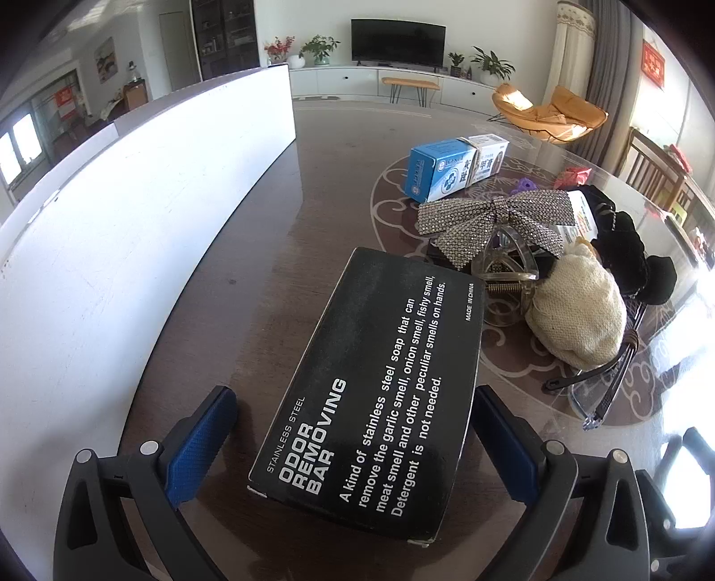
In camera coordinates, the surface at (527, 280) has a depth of 0.107 m.
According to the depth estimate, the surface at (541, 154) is 0.310 m from the camera.
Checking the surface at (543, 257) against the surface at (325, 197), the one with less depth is the surface at (543, 257).
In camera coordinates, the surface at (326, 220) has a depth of 0.187 m.
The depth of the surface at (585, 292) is 0.099 m.
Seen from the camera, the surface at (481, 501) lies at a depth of 0.087 m.
